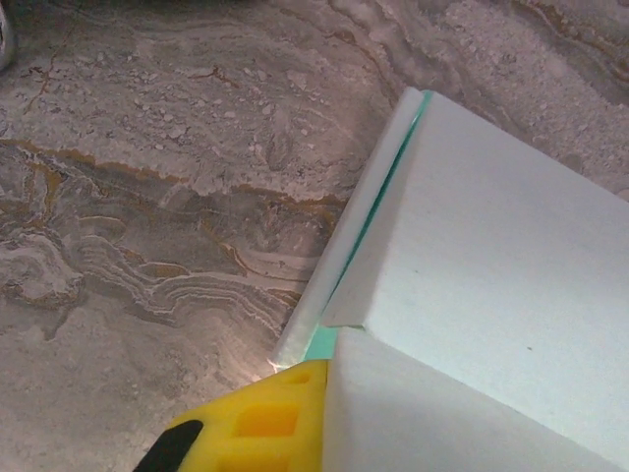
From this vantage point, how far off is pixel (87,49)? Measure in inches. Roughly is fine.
~6 in
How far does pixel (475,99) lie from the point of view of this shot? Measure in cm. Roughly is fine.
~18 cm
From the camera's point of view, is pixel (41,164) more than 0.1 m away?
Yes
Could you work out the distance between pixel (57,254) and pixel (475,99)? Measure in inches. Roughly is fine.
~7 in
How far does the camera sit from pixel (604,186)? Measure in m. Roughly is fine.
~0.19 m
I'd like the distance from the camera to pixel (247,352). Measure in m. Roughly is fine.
~0.14 m
